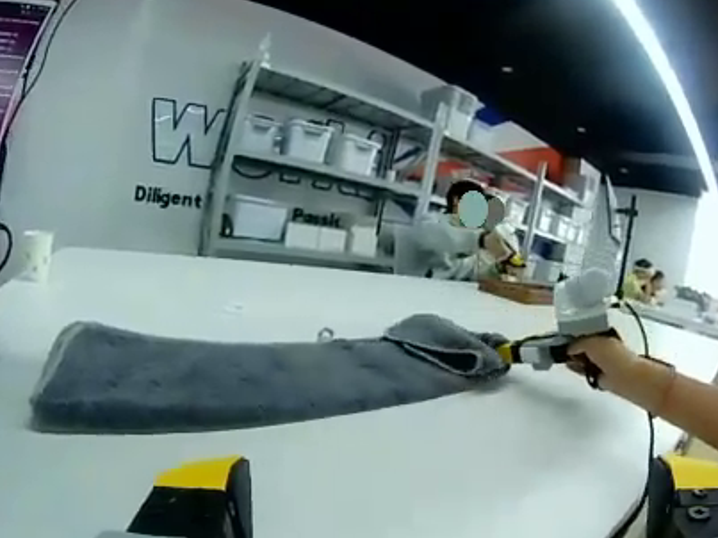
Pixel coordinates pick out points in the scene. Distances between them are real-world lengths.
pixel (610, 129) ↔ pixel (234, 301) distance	4.83 m
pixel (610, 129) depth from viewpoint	3.71 m
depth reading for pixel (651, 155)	4.03 m
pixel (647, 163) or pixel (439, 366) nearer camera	pixel (439, 366)
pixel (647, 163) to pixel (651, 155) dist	0.23 m
